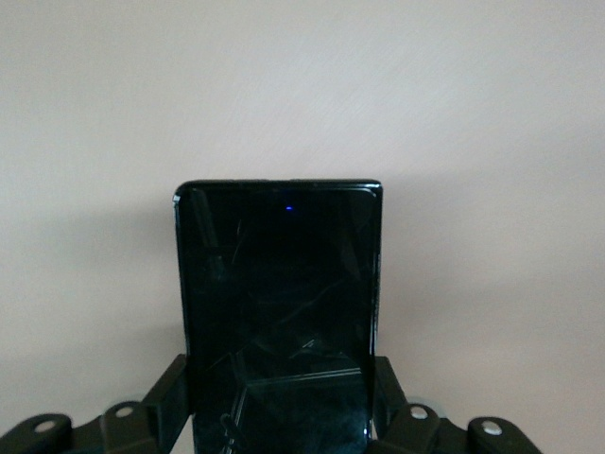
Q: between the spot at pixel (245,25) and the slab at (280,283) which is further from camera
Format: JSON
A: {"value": "spot at pixel (245,25)"}
